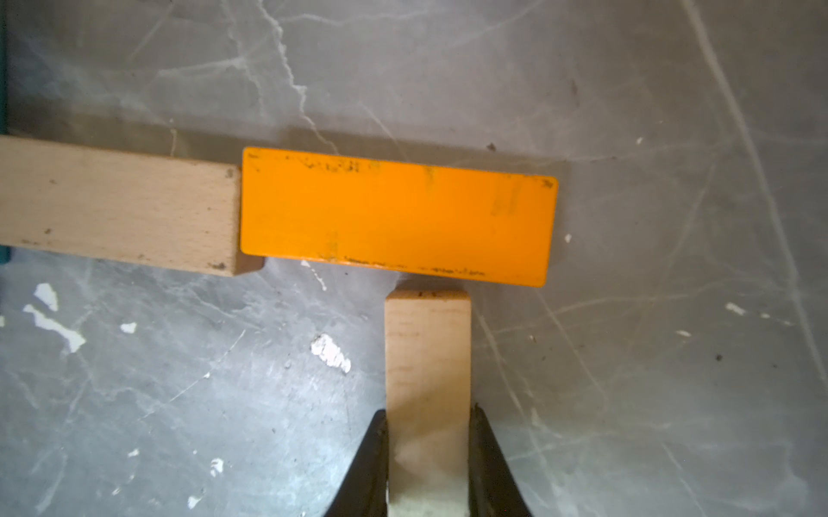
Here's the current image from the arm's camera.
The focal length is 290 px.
(1) How far to the left or right of where the gripper is pointing is the plain tan wooden bar at pixel (139, 209)?
Solution: 0.082 meters left
(2) For the fingers to point straight at the lighter orange bar at pixel (458, 223), how much horizontal and vertical travel is needed?
Solution: 0.009 meters right; 0.061 meters up
(3) From the camera's perspective on the wrist, up or down to point at the plain tan wooden bar at pixel (139, 209)?
Solution: up
(4) Tell me the distance from the viewpoint to the plain tan wooden bar at pixel (139, 209).
Solution: 0.084 meters
(5) How far away along the pointing direction is the lighter orange bar at pixel (458, 223) from the gripper fingertips?
Solution: 0.013 meters
